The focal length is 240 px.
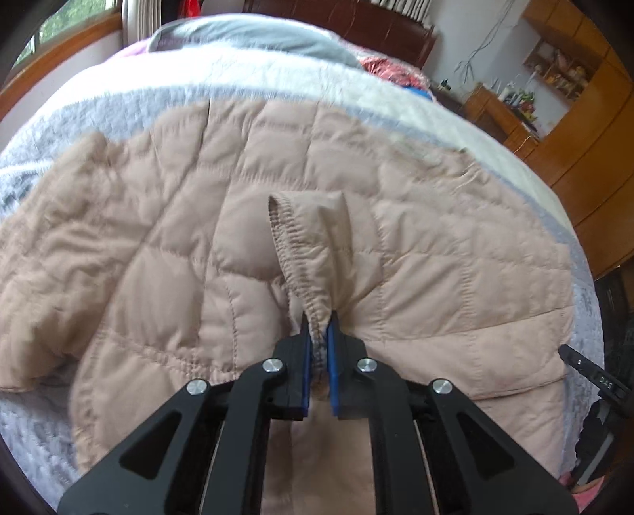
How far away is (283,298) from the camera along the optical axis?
0.434ft

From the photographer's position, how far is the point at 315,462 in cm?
9.4

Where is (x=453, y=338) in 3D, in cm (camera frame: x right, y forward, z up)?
(9.3, 14.3, -5.4)

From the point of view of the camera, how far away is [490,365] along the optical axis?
0.14m

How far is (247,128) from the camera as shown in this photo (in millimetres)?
185

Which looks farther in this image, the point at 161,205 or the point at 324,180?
the point at 324,180

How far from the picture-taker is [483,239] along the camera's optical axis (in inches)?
7.95

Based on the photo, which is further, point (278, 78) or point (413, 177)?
point (278, 78)

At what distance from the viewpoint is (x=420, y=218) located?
187 mm

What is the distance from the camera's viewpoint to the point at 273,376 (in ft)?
0.23

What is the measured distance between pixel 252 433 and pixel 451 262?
0.18 meters

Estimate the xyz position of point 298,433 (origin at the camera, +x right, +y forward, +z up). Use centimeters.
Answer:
(-1.0, 9.9, -8.7)

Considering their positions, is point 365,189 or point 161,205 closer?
point 161,205

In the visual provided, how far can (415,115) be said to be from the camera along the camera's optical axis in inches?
12.70

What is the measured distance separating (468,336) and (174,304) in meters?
0.19

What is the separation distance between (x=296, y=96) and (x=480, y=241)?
0.27 meters

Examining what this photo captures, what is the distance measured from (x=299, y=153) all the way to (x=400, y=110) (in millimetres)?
249

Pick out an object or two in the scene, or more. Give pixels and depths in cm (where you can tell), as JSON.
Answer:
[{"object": "beige quilted jacket", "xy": [197, 222], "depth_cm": 13.8}, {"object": "grey pillow", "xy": [254, 35]}, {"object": "dark headboard", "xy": [356, 27]}]
